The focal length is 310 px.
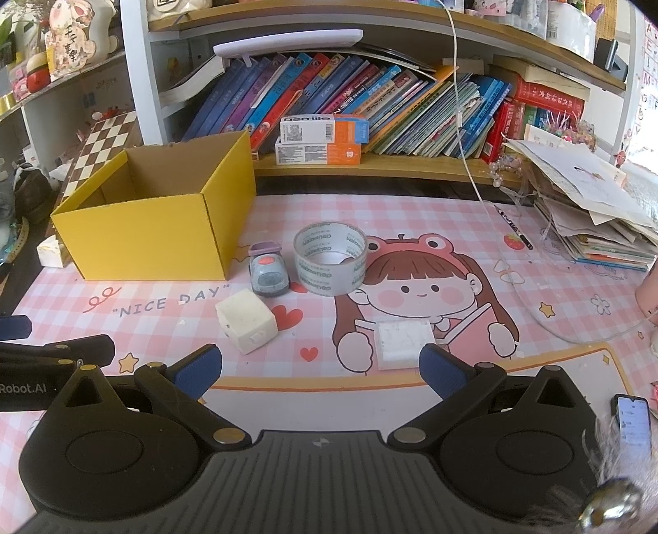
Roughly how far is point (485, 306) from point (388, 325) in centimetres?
13.7

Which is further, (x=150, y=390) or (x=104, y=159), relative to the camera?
(x=104, y=159)

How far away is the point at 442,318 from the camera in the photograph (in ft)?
1.011

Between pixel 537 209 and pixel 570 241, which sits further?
pixel 537 209

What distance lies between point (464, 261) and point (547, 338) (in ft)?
0.502

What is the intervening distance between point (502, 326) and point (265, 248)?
279mm

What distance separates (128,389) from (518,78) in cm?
71.2

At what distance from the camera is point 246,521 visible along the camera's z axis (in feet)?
0.112

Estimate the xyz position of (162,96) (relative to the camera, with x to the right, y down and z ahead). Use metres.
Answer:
(-0.269, -0.305, 0.414)

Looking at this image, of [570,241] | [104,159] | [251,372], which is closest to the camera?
[251,372]

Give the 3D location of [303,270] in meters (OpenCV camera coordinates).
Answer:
(-0.017, -0.003, 0.327)

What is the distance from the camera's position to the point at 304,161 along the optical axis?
49.9 cm

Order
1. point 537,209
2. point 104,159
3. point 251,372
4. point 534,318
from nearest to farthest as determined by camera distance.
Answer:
point 251,372
point 534,318
point 104,159
point 537,209

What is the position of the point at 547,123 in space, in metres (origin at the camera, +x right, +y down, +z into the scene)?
(0.472, -0.311, 0.443)

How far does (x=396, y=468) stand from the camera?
46 mm

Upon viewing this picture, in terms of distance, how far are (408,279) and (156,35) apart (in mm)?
548

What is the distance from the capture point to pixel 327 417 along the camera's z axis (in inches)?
9.22

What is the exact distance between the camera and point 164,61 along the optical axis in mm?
433

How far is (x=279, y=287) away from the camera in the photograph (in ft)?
1.066

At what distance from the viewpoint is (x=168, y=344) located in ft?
0.939

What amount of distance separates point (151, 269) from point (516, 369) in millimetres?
429

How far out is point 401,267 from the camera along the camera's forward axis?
37.0 centimetres

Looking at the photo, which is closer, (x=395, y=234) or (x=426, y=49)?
(x=395, y=234)
